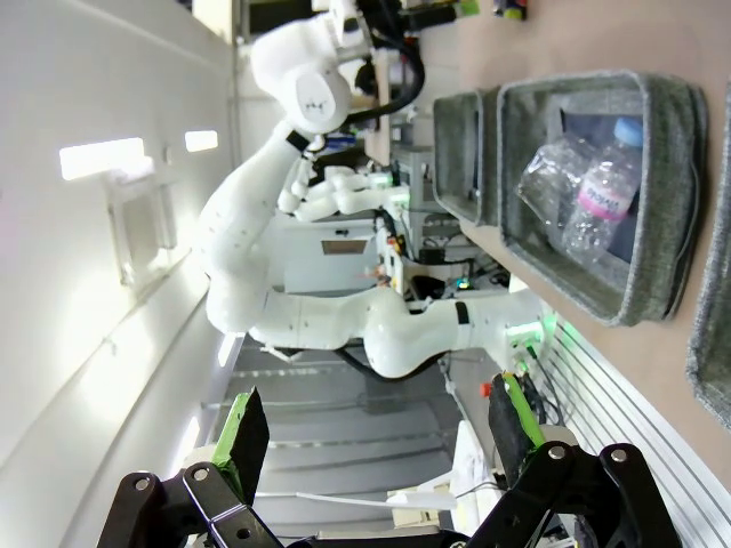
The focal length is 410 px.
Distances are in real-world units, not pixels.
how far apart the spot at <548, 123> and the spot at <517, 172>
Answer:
I get 8.2 cm.
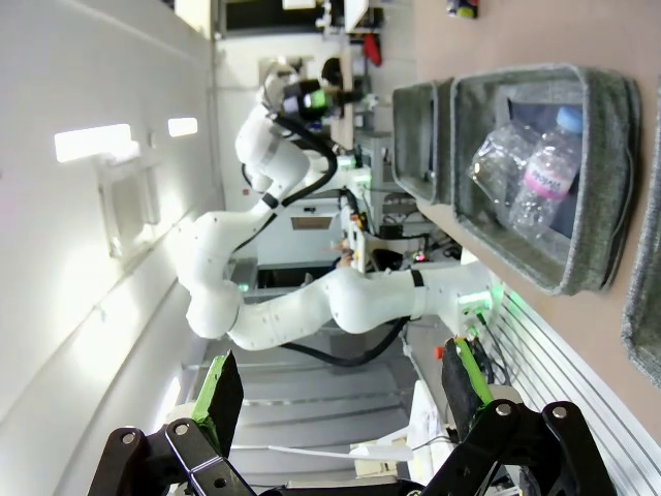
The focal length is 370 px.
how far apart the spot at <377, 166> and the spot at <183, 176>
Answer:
I get 296.8 cm.
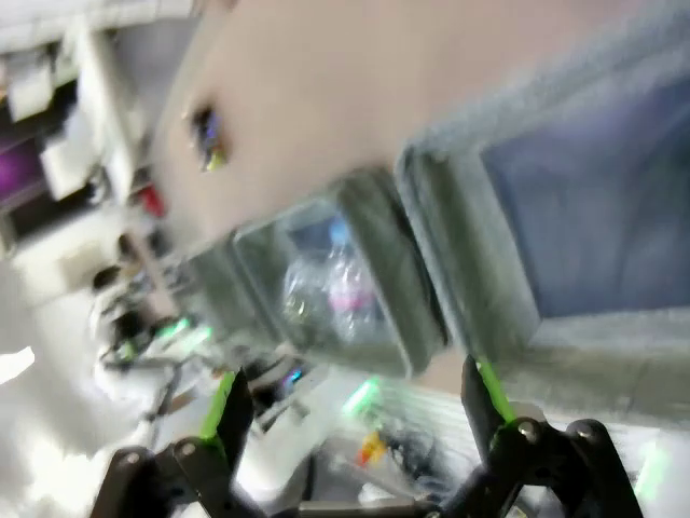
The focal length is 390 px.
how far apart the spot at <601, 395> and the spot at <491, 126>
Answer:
I get 21.5 cm.
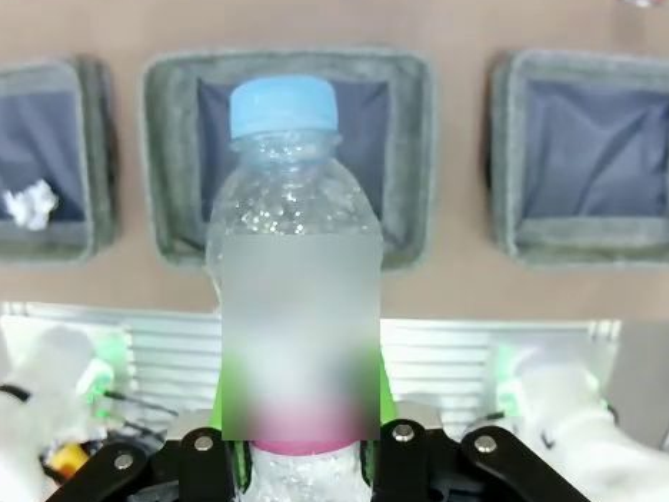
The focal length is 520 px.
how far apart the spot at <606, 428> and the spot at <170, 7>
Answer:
I get 75.0 cm.
